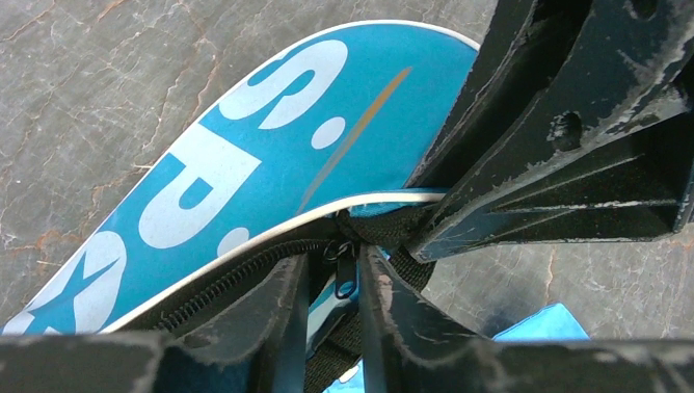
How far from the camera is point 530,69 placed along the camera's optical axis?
11.5 cm

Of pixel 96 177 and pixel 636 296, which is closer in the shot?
pixel 96 177

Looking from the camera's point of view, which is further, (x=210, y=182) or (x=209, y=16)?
(x=209, y=16)

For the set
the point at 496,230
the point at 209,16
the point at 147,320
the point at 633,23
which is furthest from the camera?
the point at 209,16

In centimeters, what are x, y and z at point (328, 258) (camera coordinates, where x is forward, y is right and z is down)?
(14.0, -0.6, 1.9)

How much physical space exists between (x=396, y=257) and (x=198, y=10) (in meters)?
0.29

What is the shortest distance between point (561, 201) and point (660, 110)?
43mm

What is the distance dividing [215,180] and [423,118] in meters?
0.12

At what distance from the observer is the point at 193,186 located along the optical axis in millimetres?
263

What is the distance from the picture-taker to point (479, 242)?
6.05 inches

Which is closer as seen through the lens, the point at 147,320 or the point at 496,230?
the point at 147,320

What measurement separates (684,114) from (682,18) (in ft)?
0.11

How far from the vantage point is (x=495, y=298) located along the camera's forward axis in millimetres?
352

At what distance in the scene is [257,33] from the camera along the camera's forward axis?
0.35 meters

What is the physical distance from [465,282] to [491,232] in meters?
0.21

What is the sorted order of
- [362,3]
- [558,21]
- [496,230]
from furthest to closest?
1. [362,3]
2. [496,230]
3. [558,21]

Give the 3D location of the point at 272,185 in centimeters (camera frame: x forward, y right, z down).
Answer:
(22.5, -3.7, -0.5)

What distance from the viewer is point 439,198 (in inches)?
5.81

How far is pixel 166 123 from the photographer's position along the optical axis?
0.33 metres

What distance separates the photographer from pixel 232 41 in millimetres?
348

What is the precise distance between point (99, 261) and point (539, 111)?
9.96 inches

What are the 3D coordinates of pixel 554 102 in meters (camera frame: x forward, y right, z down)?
(0.097, 0.045, -0.020)

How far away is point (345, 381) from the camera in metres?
0.31
